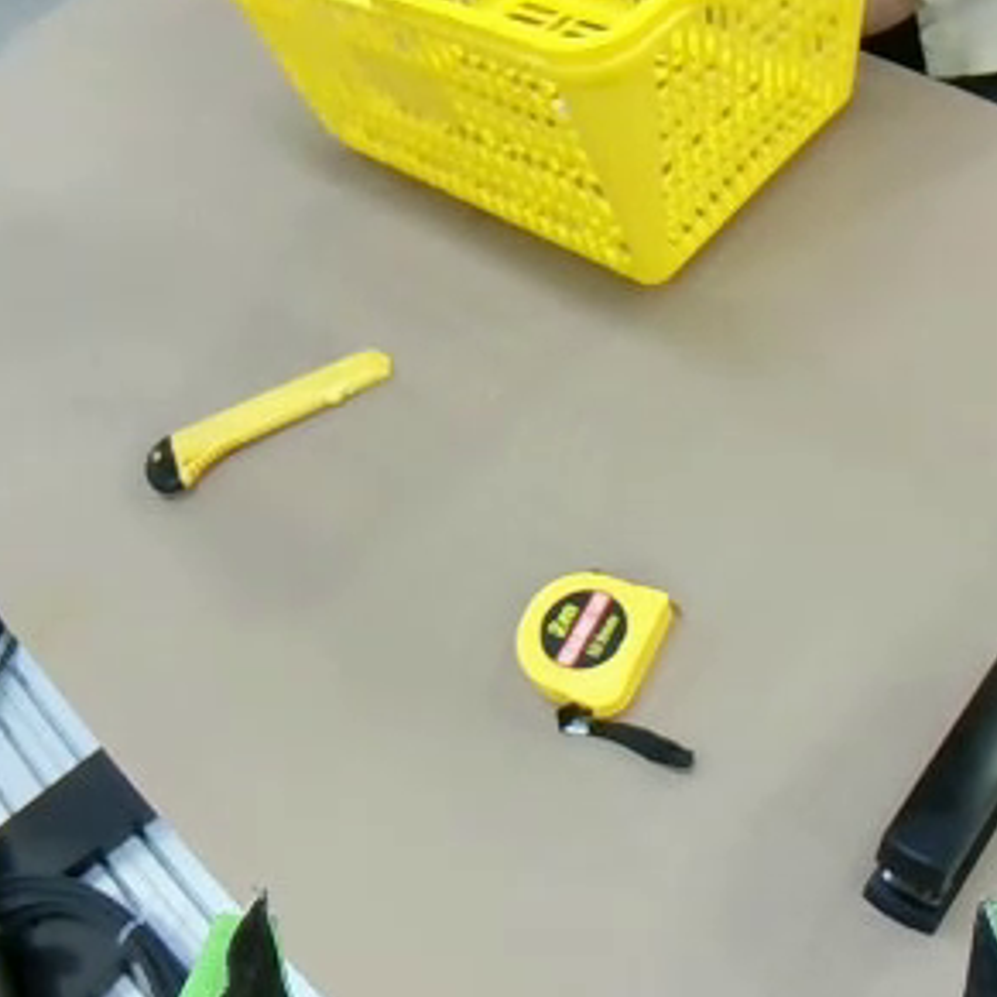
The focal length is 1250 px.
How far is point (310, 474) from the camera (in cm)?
63.3
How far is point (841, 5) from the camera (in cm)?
60.6
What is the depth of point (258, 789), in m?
0.546
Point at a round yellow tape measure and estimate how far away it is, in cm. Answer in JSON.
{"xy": [594, 628], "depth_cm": 53.0}
